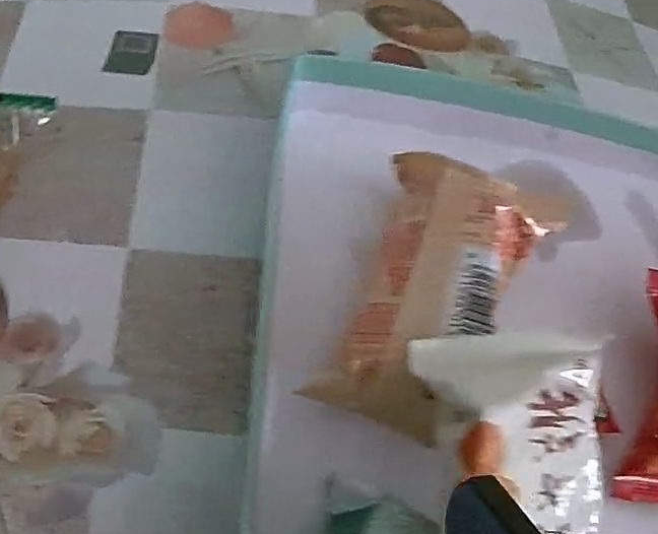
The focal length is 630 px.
> Which one is more in the foreground, the orange packet at x=436, y=280 or the point at x=199, y=95?
The orange packet at x=436, y=280.
> Compute the depth of the point at x=425, y=297 in camera coordinates. No need to be exact.
About 0.18 meters.
> What's farther from the viewpoint: the point at x=423, y=207 or the point at x=206, y=15?
The point at x=206, y=15.
> How far does the camera sit from the point at x=440, y=192? No need to be exact.
About 0.20 meters.
> Estimate depth: the point at x=637, y=511. No need to be exact.
About 0.21 meters.
> Camera-to-point at x=65, y=279 range? No need to be exact.
About 0.20 meters.
